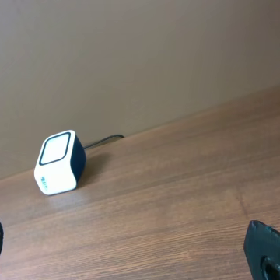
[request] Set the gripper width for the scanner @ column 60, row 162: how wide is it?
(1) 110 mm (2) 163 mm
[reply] 1
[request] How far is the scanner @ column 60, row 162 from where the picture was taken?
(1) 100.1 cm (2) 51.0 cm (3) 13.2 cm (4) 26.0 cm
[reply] 2
